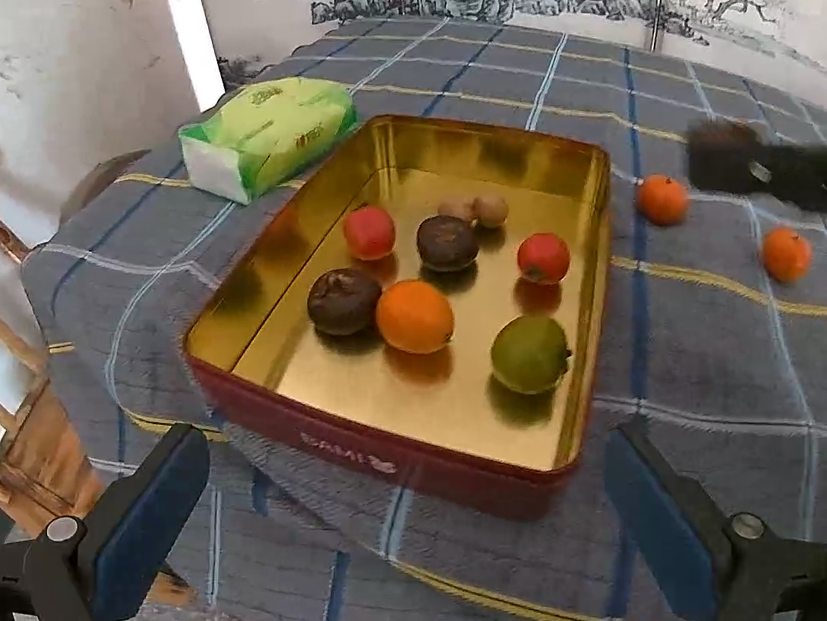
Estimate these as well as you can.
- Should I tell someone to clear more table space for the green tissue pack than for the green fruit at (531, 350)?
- yes
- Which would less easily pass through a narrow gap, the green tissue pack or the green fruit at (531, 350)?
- the green tissue pack
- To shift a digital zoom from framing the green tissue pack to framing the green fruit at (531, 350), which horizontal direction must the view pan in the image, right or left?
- right
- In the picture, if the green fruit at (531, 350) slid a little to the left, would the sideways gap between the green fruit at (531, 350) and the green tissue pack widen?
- no
